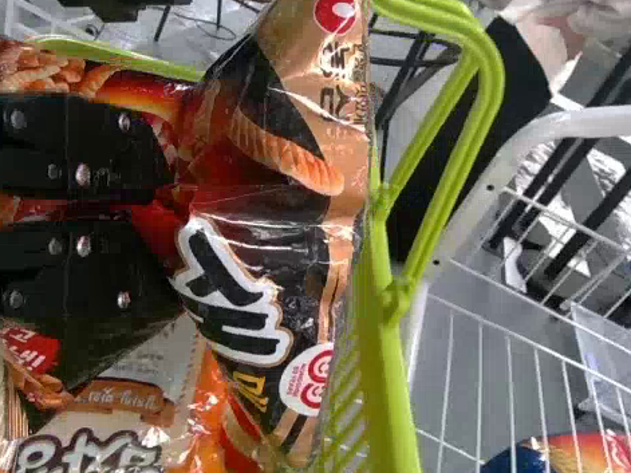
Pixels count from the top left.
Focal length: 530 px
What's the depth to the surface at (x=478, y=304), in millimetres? 2047 mm.
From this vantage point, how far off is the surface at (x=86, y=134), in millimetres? 136 mm.
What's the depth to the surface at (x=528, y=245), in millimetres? 2506 mm.
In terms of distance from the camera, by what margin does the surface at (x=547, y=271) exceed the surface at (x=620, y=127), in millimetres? 2010 mm.
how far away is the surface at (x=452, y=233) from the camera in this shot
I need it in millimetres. 379 mm.
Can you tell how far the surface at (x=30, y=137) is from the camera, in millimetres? 118 mm.
